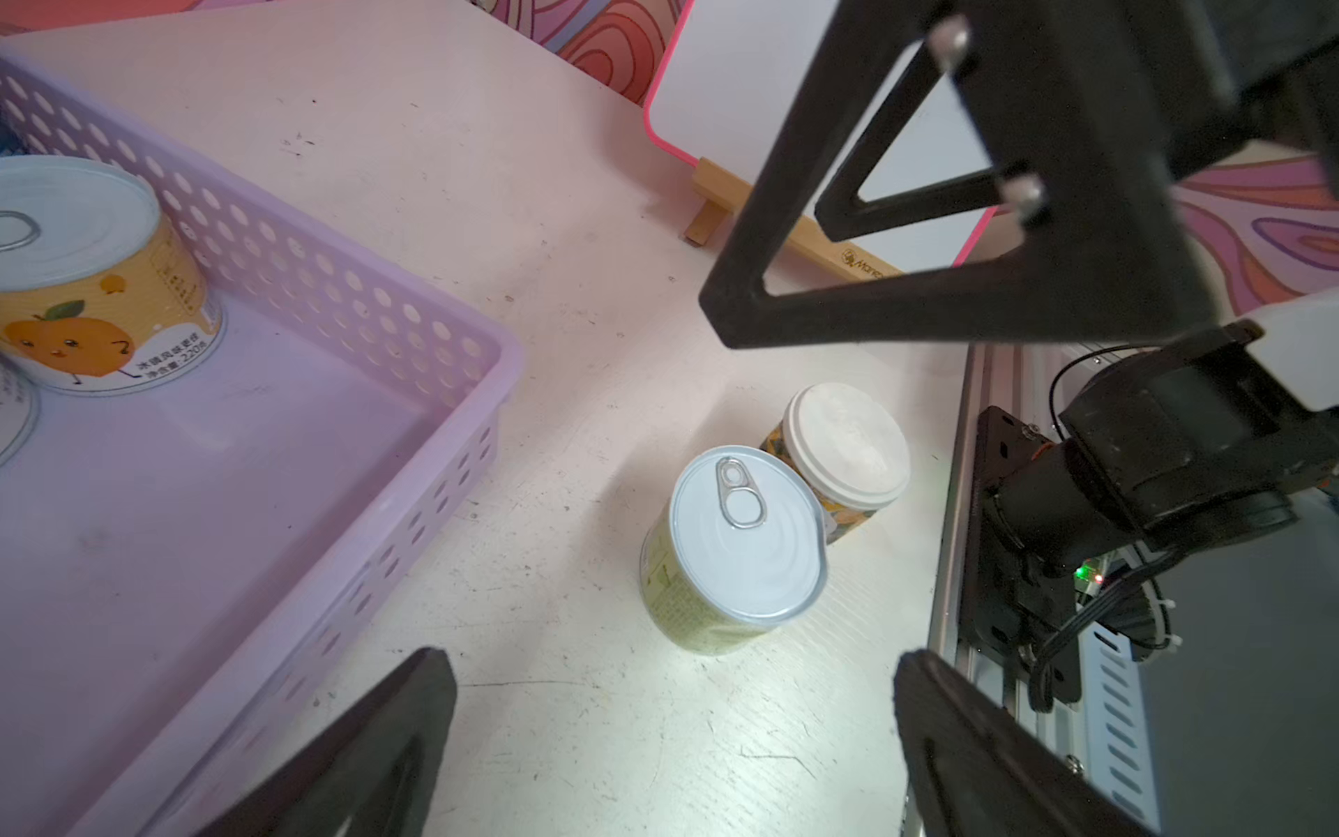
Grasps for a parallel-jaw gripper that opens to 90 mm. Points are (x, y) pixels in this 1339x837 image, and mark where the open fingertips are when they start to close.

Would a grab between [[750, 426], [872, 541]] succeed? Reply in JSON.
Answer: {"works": true}

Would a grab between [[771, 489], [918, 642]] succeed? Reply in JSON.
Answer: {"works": false, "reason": "finger_hits_object"}

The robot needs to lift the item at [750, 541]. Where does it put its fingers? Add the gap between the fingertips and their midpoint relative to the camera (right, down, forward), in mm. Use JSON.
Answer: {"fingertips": [[713, 438], [837, 570]], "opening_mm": 82, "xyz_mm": [50, 42, 230]}

